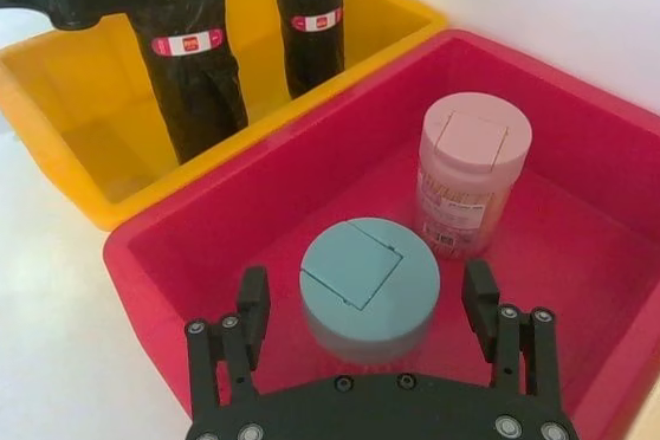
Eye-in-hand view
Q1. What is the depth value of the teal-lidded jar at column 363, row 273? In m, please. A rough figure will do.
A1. 0.16 m

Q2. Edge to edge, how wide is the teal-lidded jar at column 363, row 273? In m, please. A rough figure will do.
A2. 0.05 m

